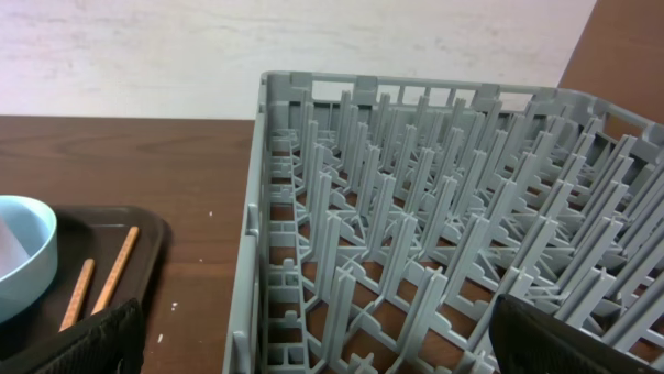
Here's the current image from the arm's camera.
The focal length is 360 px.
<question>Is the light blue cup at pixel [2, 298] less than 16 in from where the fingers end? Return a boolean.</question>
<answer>true</answer>
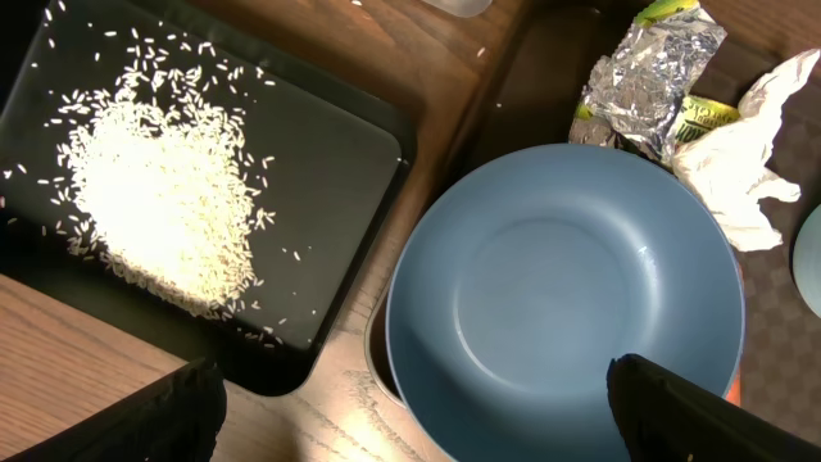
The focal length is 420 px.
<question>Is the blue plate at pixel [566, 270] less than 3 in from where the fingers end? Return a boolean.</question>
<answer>false</answer>
